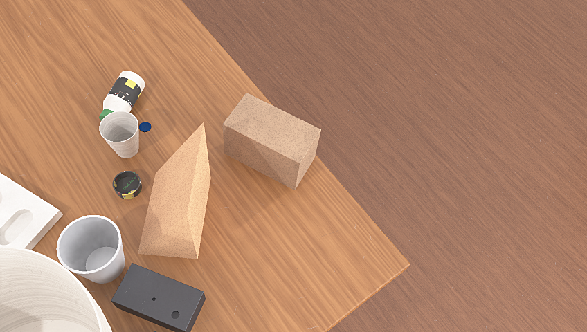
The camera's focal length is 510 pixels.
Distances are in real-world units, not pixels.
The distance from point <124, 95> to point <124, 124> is 5.3 centimetres.
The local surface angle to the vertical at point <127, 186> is 90 deg.
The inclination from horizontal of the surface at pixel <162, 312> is 0 deg.
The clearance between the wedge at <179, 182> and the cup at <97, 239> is 1.9 centimetres.
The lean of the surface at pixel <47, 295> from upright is 11 deg.
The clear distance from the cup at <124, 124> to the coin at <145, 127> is 2.0 centimetres.
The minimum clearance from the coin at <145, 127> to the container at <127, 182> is 8.3 centimetres.
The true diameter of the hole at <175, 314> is 1.1 centimetres.
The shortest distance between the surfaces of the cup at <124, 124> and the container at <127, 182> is 2.9 centimetres.
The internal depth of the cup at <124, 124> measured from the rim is 6.3 centimetres.
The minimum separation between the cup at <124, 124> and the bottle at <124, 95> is 1.5 centimetres.
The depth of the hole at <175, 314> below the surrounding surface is 0.5 centimetres.
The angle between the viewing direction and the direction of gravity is 30 deg.
